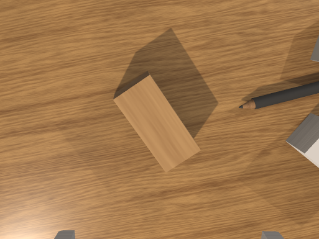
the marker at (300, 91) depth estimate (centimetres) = 35.2
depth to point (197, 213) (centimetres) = 39.9
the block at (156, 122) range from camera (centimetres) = 31.9
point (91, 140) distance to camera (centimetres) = 35.7
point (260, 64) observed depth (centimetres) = 35.2
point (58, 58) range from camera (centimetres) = 32.7
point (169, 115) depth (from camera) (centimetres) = 31.9
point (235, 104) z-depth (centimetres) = 36.3
